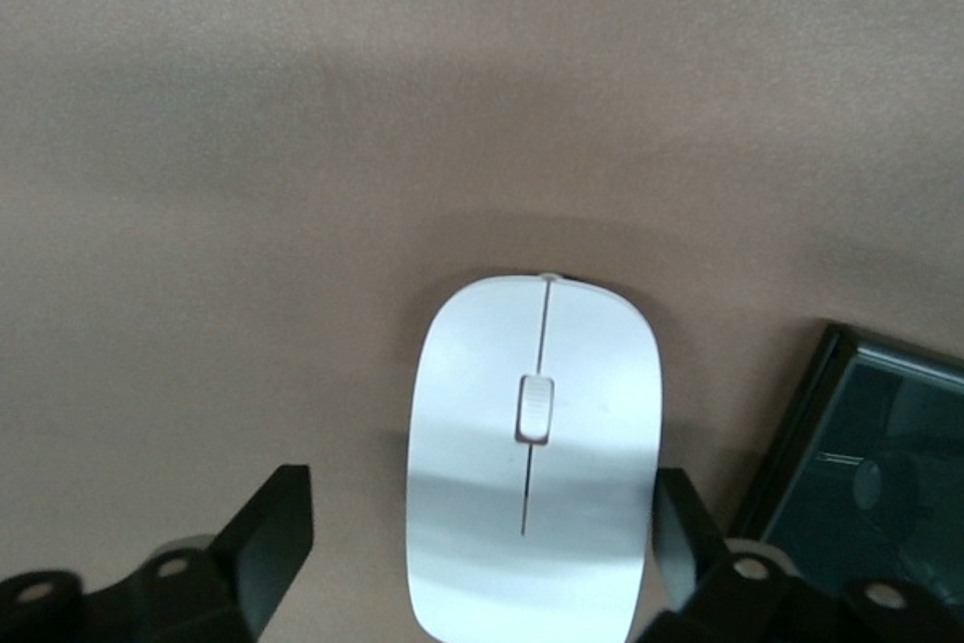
> In the gripper's own coordinates, how far up or down is the black phone at (903, 472) from its approach axis? I need it in centimeters. Use signs: + is down.
-1.9
> Left or right: which way must the jaws travel to line up with the white mouse at (536, 456)?
right
> wrist camera vertical offset from the gripper's centerline to the white mouse at (536, 456)
I need it in centimeters. Positive means down.
-2.5
> how much left or right till im lined up with the black phone at (903, 472)
I need it in centimeters. Positive means right.
9.5
